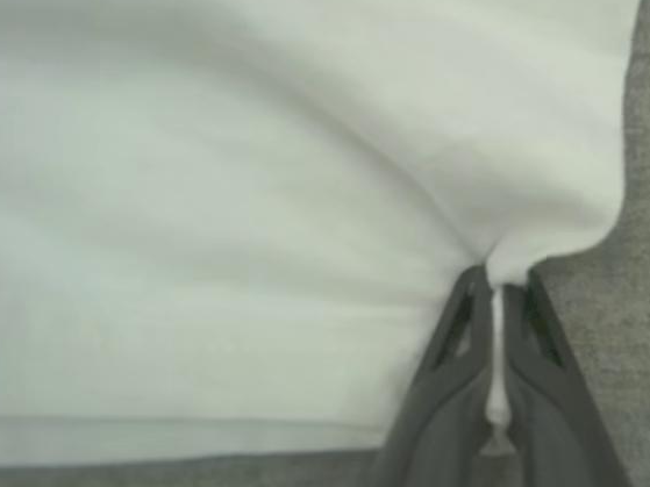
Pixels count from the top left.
pixel column 106, row 114 distance from lens (inches) = 3.6
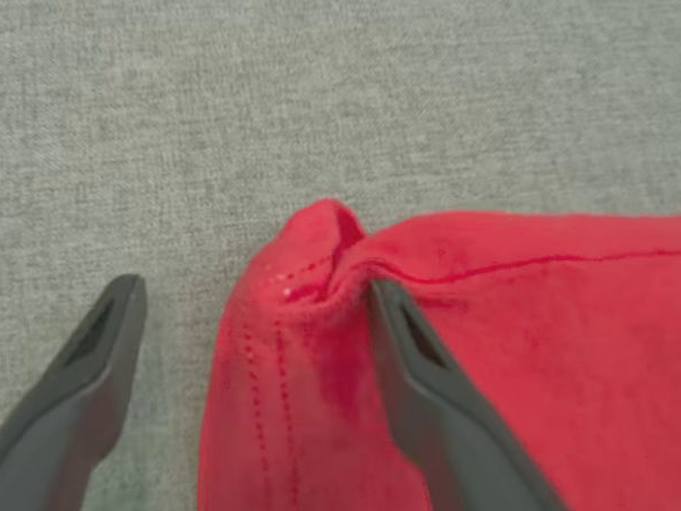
pixel column 483, row 418 distance from lens (inches) = 3.0
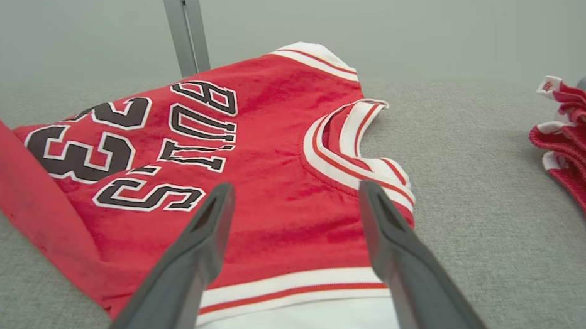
pixel column 166, row 32 distance from lens (inches) = 26.9
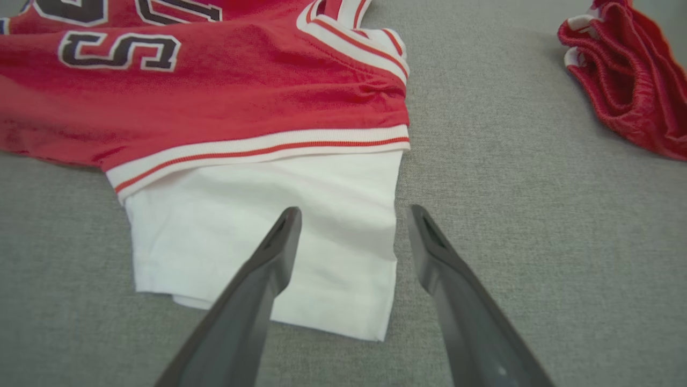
pixel column 363, row 86 distance from lens (inches) = 6.4
